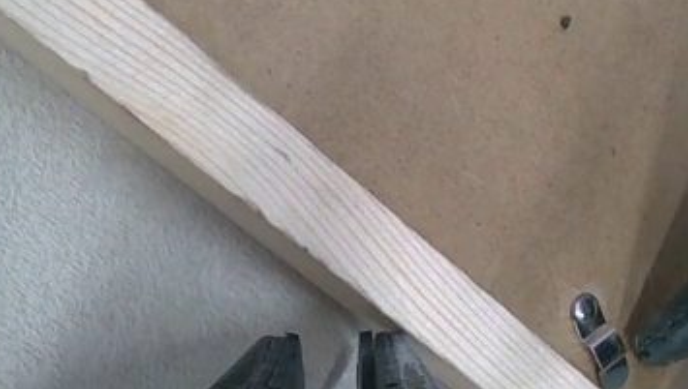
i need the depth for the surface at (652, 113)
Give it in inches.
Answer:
around 7.1in
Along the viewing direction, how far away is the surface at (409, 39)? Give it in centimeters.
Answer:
around 15.4cm
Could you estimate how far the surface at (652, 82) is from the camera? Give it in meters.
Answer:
around 0.180m
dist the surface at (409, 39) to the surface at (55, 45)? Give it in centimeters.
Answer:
around 6.2cm
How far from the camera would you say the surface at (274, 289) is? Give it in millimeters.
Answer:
around 150mm
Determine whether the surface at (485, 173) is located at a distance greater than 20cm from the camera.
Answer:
no
